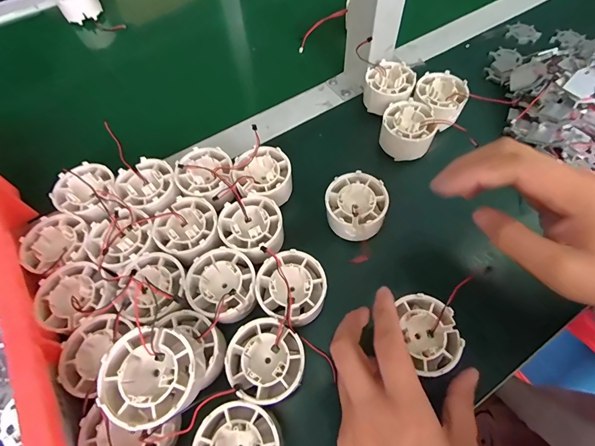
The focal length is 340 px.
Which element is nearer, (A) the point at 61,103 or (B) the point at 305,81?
(A) the point at 61,103

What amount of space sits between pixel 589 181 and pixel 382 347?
140 millimetres

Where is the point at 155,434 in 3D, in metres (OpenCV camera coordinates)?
(-0.087, 0.129, 0.215)

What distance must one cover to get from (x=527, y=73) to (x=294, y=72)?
1.953 feet

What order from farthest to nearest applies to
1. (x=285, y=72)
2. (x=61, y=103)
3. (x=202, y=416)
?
(x=285, y=72) → (x=61, y=103) → (x=202, y=416)

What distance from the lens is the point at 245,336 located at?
0.810ft

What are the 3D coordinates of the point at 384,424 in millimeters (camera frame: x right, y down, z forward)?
(46, 105, 180)

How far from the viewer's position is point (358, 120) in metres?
0.389

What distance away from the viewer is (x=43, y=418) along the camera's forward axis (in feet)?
0.627

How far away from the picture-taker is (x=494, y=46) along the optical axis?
418mm

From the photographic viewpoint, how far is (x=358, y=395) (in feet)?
0.638

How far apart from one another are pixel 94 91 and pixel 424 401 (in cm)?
75.6

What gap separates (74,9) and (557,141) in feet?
2.089

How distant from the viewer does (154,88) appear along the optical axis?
2.351 feet

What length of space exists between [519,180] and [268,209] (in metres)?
0.182

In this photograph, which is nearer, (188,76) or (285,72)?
(188,76)

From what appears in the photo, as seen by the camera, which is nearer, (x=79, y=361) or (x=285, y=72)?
(x=79, y=361)

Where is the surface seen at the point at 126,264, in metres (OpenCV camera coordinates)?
(-0.132, 0.032, 0.267)

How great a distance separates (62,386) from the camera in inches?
9.06

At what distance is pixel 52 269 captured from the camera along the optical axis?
0.269 m

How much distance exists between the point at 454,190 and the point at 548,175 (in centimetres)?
4.6

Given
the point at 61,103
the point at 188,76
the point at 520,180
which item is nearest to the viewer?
the point at 520,180

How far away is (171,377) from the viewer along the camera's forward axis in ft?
0.645
